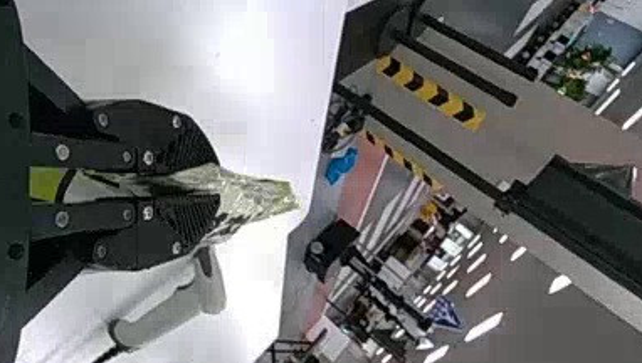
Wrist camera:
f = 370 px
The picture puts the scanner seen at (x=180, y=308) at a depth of 0.50 meters.
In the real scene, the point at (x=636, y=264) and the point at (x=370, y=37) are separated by 1.71 meters, point to point.
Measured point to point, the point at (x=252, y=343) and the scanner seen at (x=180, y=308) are 1.08 meters apart.
